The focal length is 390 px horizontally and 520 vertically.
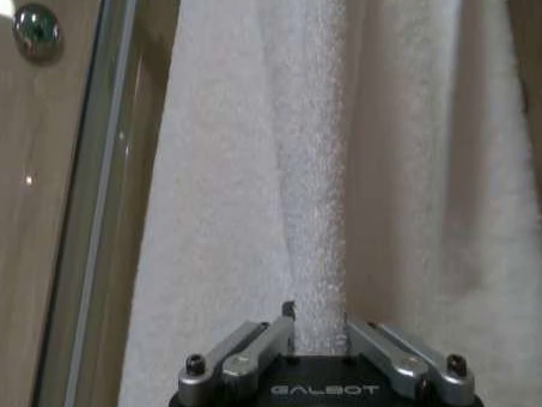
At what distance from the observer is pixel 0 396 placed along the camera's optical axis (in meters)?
0.724

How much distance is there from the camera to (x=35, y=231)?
0.761m

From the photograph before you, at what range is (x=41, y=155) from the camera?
77.4 cm

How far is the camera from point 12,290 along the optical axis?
2.441 feet

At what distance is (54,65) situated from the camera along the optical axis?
2.605 ft

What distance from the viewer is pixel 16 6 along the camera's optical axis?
775 millimetres

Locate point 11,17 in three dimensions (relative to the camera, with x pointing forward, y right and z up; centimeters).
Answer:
(77.1, -50.4, 27.2)

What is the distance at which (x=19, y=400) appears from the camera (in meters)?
0.729

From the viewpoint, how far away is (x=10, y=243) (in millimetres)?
748

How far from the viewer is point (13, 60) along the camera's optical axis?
0.770 m

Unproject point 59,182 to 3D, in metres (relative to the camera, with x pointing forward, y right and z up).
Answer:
(0.775, -0.409, 0.032)
